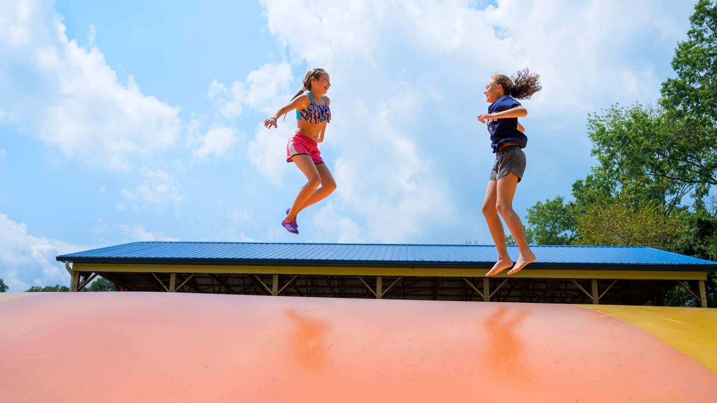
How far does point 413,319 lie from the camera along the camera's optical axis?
91.6 inches

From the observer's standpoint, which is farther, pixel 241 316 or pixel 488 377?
pixel 241 316

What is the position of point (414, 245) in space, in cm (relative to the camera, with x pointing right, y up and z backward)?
(237, -186, -1934)

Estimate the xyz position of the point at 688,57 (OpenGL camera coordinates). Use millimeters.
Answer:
(19188, 8376, -26688)

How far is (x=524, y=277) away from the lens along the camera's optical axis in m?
13.2

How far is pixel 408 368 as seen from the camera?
1699mm

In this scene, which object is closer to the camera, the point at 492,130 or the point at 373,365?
the point at 373,365

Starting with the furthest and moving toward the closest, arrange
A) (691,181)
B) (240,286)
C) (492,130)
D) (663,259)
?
(691,181), (240,286), (663,259), (492,130)

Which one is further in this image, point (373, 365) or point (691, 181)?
point (691, 181)

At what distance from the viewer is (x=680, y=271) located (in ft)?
42.6

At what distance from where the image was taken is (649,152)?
95.0ft

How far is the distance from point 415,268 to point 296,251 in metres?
4.78

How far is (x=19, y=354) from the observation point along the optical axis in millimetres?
1804

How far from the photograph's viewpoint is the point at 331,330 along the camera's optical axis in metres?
2.10

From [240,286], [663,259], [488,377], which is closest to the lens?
[488,377]

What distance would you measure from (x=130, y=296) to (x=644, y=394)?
267 centimetres

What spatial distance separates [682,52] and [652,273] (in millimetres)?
20636

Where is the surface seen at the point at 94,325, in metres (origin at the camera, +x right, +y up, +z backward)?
(-1.22, -0.57, -2.12)

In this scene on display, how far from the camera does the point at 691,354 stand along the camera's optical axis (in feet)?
6.00

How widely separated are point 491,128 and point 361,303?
2231mm

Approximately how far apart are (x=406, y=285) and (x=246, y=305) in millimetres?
14226

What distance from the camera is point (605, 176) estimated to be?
34031 mm

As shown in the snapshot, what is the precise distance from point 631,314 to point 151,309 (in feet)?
8.41
